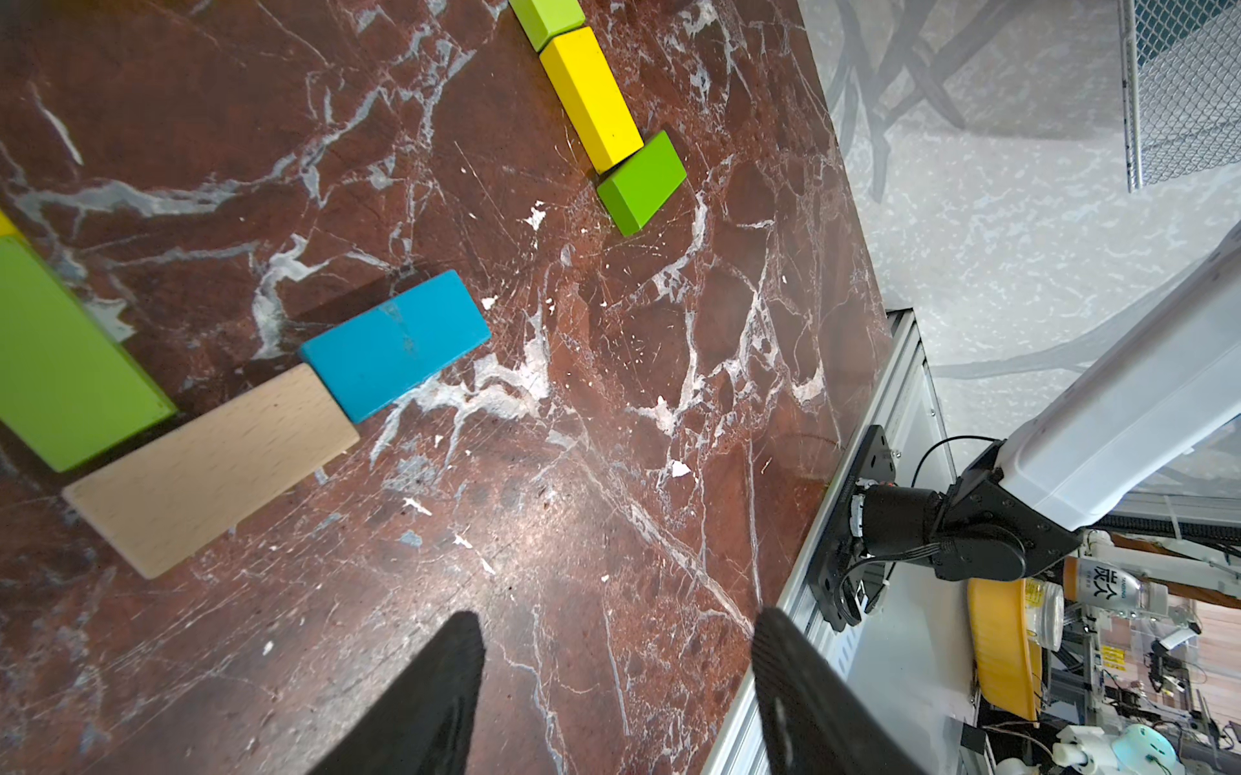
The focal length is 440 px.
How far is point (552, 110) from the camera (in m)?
0.227
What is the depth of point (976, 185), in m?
0.488
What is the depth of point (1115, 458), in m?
0.268
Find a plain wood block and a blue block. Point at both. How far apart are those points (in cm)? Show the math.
Plain wood block: at (209, 470), depth: about 12.3 cm
Blue block: at (396, 343), depth: about 15.7 cm
Gap across the image: about 5.1 cm
Depth gap = 15.7 - 12.3 = 3.4 cm
Straight-line distance = sqrt(gap across the image^2 + depth gap^2) = sqrt(5.1^2 + 3.4^2) = 6.1 cm
